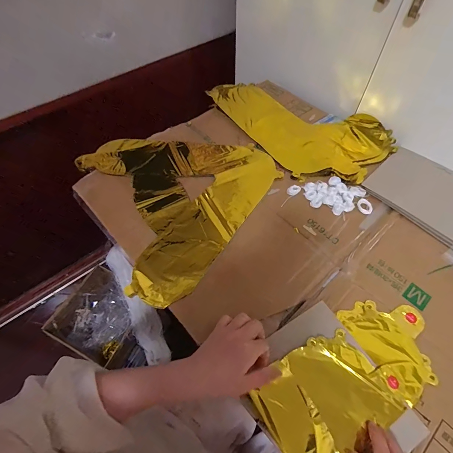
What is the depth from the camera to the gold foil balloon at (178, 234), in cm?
54.4
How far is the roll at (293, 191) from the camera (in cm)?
53.9
